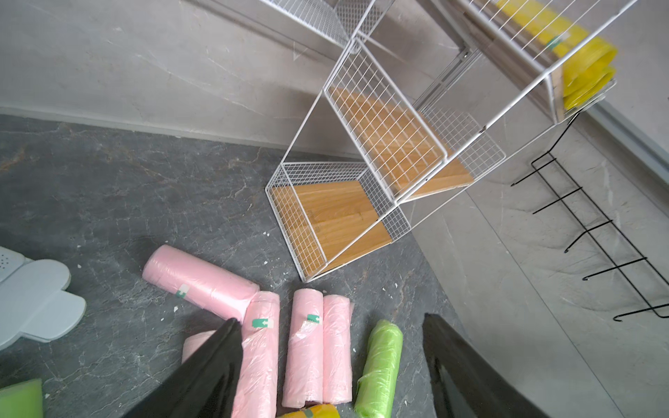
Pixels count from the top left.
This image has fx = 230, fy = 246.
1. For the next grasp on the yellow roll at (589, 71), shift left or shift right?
right
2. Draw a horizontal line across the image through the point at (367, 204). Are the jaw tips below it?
yes
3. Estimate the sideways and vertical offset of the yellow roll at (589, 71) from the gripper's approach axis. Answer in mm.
283 mm right, 90 mm up
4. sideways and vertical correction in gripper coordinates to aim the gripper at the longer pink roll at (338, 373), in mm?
6 mm right, 263 mm down
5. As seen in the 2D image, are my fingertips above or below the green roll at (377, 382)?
above
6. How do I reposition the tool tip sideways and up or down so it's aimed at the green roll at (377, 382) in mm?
66 mm right, 299 mm down
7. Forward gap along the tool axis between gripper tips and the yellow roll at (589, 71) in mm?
roughly 228 mm
